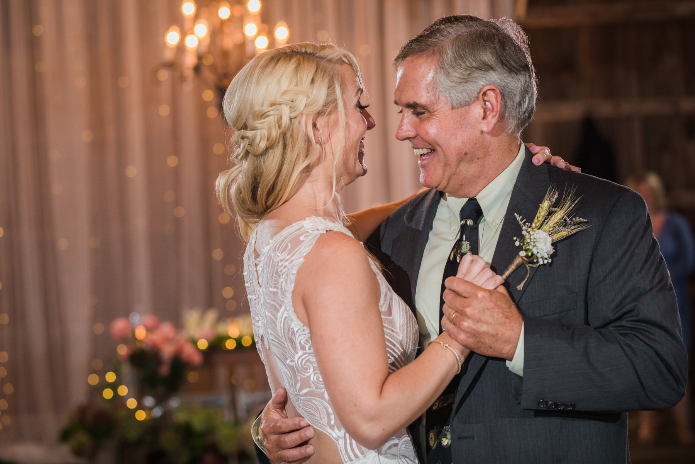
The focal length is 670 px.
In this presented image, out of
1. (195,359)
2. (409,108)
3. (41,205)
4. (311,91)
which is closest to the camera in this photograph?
(311,91)

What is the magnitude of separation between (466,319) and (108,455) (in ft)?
11.9

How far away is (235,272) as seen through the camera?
6426 mm

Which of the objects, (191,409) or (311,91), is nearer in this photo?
(311,91)

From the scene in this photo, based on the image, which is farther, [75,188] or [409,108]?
[75,188]

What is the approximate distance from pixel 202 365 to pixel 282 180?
3245mm

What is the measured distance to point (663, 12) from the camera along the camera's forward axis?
638 cm

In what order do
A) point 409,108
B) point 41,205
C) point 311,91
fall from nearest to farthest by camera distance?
point 311,91 → point 409,108 → point 41,205

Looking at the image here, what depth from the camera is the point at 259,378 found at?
6289mm

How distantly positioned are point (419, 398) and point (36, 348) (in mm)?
5498

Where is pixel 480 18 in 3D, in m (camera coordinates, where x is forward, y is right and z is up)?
(2.13, 0.42, 0.68)

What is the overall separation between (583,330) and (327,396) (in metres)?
0.68

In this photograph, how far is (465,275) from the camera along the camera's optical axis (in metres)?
1.76

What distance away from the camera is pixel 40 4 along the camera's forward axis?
625cm

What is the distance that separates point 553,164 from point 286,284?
1.01 m

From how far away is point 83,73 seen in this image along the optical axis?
6242mm

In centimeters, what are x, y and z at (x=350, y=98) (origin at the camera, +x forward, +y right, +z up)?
(184, 1, 37)

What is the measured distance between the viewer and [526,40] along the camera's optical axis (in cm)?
222

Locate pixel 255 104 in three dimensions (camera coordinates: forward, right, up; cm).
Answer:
(176, -24, 34)

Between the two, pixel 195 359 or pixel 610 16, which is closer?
pixel 195 359

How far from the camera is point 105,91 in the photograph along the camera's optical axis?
247 inches

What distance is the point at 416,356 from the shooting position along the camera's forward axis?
2023 millimetres

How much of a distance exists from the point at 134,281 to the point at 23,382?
4.37 ft
